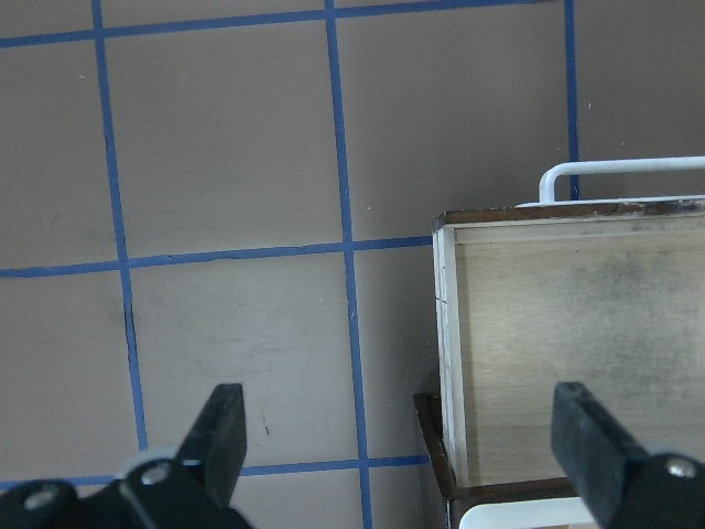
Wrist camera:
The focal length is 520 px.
**The spot at pixel column 301, row 30 vs the spot at pixel column 527, row 250, which is nearer the lens?**
the spot at pixel column 527, row 250

**Given 1000 millimetres, is the spot at pixel column 351, row 189 nearer the camera than that?**
yes

**How far are the spot at pixel column 527, row 250 and the spot at pixel column 301, row 30 from each other? Use millimeters. A rough figure will do.**
318 millimetres

**If I'm looking through this camera, how far away is the spot at pixel column 317, row 482? Use millimeters. A rough figure will do.**
559 millimetres

**How far off is the spot at pixel column 50, row 311 from whoever took this picture? Use millimeters. A rough figure will do.**
549 millimetres

**The spot at pixel column 317, row 482 from the spot at pixel column 50, row 311, distance? Use millimeters. A rough figure will do.**
341 millimetres

**What's the camera's distance to the spot at pixel column 78, row 301? Use millimeters. A rough figure will do.**
548 millimetres

**Checking: how far is the spot at pixel column 294, row 71 from the spot at pixel column 351, row 189? Use millimeters. A rough figure will do.**
134 millimetres

